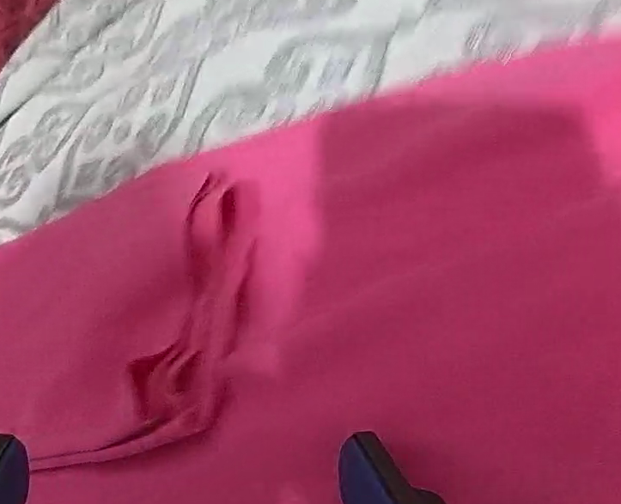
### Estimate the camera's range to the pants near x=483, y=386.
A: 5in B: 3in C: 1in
A

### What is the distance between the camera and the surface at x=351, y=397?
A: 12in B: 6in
B

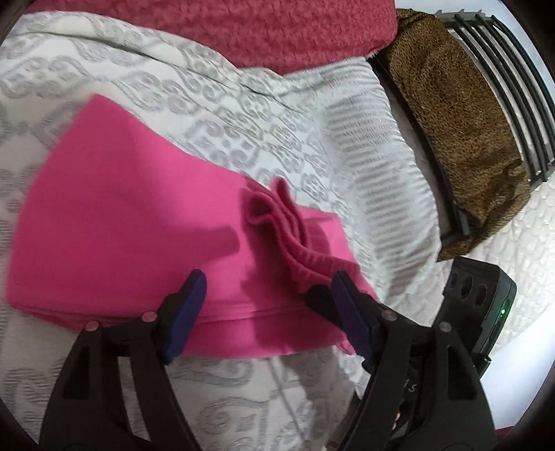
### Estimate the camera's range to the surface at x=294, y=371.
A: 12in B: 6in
B

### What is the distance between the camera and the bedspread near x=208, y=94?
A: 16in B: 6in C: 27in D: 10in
D

